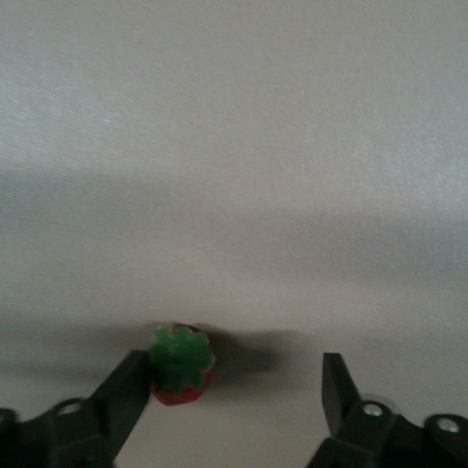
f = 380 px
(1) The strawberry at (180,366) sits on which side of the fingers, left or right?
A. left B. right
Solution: A
